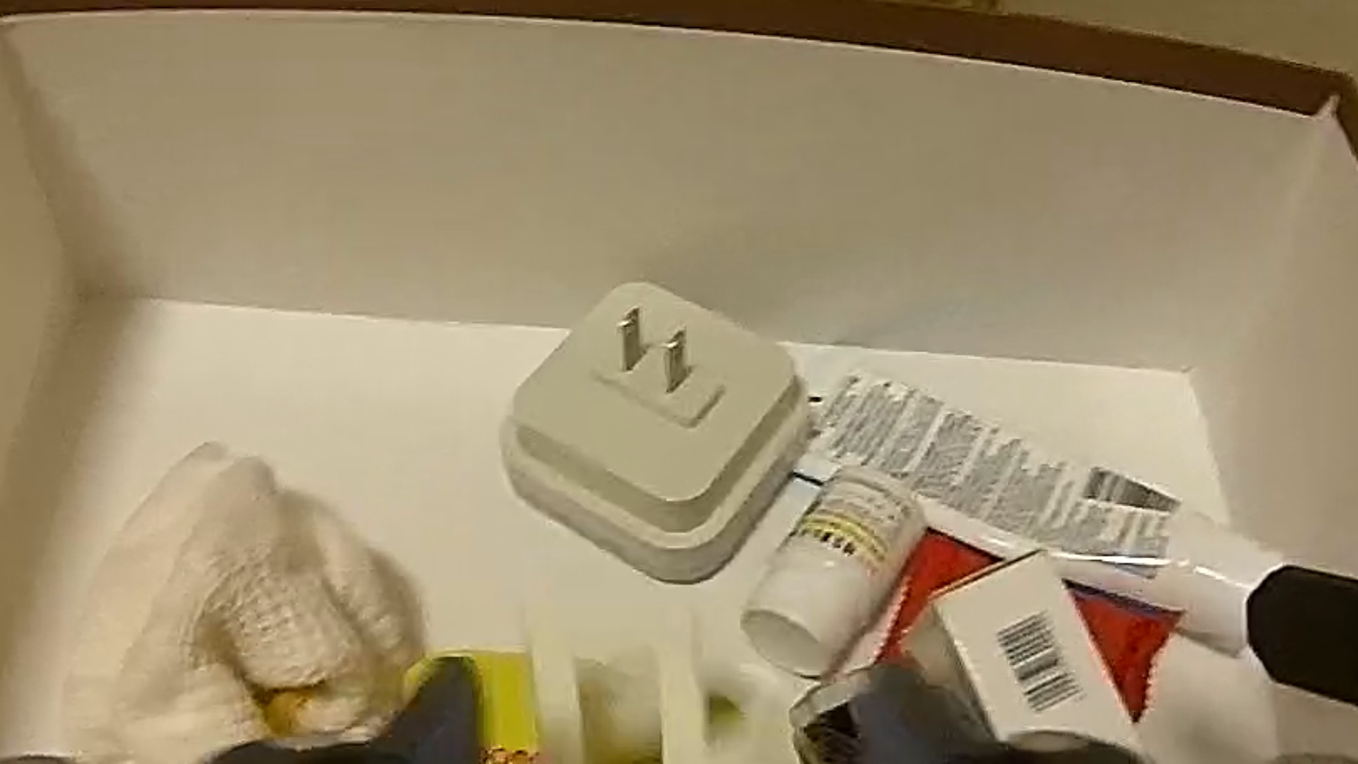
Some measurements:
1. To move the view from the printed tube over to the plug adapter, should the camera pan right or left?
Left
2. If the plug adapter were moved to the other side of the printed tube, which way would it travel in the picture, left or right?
Right
